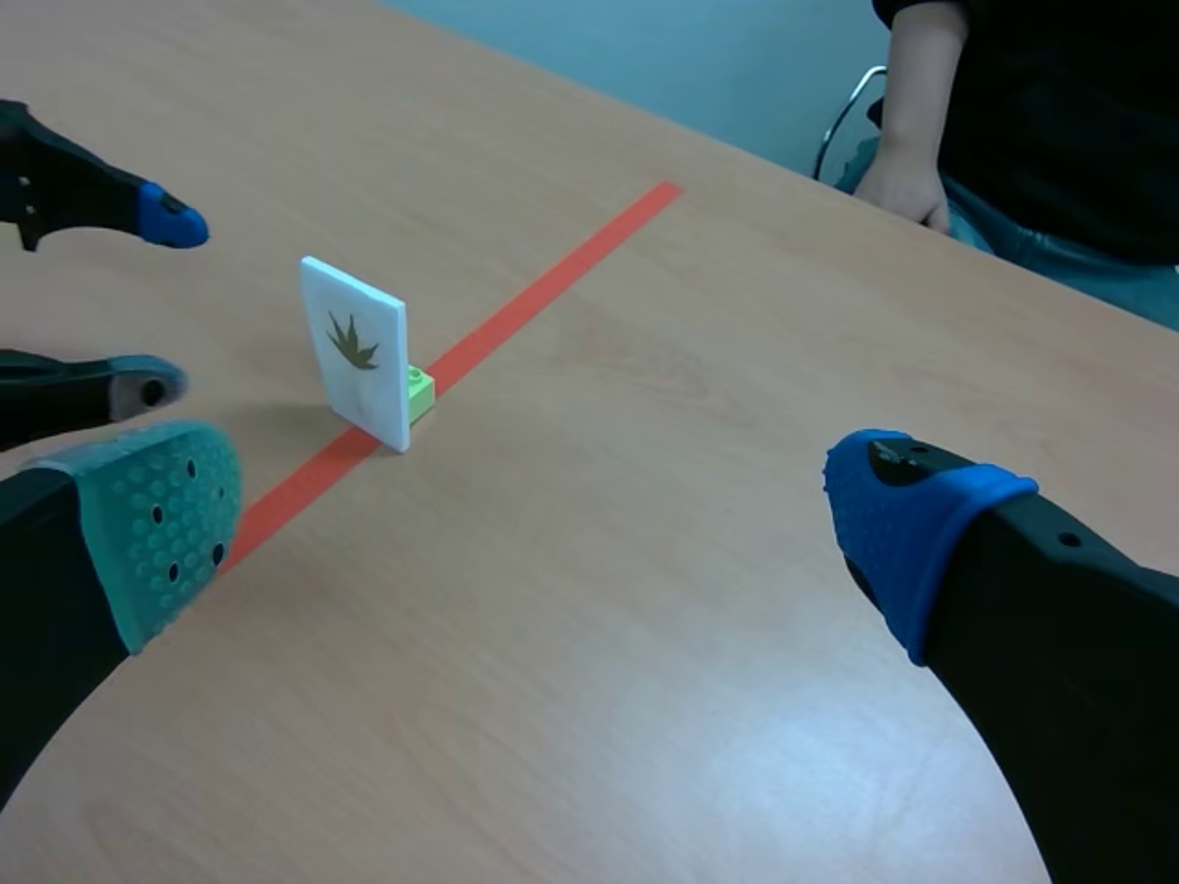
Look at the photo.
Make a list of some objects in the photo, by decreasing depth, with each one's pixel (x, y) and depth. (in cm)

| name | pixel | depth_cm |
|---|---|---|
| green toy block | [420, 385] | 38.5 |
| red tape strip | [269, 514] | 34.7 |
| white card | [356, 328] | 32.4 |

